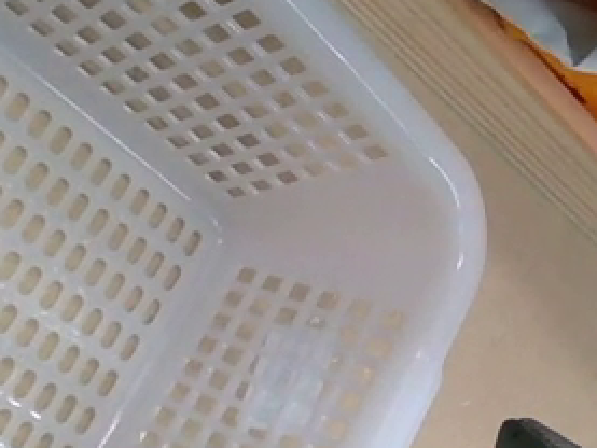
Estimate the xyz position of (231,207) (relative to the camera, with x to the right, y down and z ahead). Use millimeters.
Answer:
(-26, -6, 361)

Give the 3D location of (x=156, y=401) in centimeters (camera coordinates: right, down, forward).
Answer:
(-5.5, 6.8, 34.9)

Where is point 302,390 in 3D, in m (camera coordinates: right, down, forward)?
(0.001, 0.057, 0.312)

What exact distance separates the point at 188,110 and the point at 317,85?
5.5 centimetres

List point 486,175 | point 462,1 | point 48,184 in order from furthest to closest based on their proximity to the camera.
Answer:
point 486,175 > point 462,1 > point 48,184

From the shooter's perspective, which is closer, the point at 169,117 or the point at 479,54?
the point at 169,117

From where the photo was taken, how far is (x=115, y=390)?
0.347 meters

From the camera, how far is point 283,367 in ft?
1.059

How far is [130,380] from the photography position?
0.350 meters

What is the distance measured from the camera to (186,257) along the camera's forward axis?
1.189 ft

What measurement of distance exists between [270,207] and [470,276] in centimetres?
8.3

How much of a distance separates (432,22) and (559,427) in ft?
0.817

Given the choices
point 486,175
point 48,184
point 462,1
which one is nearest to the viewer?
point 48,184

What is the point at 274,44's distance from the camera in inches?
11.08

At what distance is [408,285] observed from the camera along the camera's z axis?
311mm

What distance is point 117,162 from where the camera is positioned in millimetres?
343

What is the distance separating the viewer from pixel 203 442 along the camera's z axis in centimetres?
32.4

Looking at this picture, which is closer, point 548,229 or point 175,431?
point 175,431

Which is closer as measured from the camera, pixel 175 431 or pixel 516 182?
pixel 175 431

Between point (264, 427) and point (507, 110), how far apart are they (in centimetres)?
20.2

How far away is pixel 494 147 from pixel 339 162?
0.174 m

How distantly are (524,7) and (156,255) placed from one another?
160 mm

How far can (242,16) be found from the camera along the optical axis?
277mm
